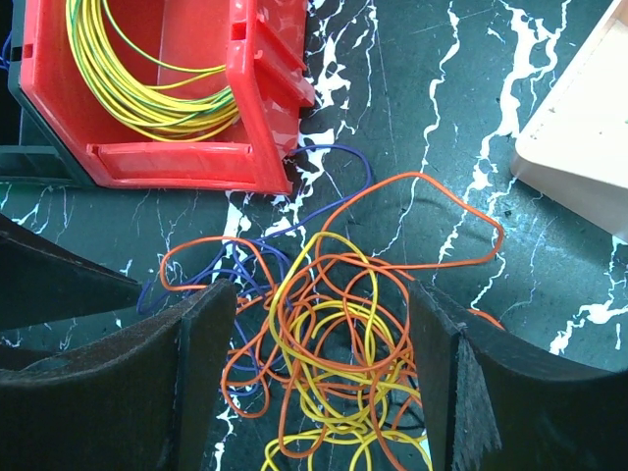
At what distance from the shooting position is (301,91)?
0.214 meters

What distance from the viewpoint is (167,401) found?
0.093m

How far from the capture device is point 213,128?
243 millimetres

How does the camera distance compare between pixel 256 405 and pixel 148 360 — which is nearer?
pixel 148 360

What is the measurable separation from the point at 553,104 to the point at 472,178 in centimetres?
4.8

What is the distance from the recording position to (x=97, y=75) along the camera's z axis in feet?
0.716

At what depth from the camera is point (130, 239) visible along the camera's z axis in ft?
0.933

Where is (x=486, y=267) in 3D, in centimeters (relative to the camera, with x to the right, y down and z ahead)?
(8.4, 1.5, 20.1)

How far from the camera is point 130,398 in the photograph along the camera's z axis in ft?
0.252

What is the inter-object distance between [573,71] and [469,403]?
0.145 m

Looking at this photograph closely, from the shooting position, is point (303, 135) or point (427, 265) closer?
point (427, 265)

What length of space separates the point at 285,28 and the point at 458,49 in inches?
3.45

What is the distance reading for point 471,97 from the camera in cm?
20.8

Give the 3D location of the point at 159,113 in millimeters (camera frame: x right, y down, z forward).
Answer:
(-80, -64, 227)

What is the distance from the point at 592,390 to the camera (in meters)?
0.042

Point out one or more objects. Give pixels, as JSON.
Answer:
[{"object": "yellow-green wire coil", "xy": [135, 88]}]

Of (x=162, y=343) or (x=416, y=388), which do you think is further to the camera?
(x=416, y=388)

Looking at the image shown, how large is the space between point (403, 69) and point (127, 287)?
0.608 ft
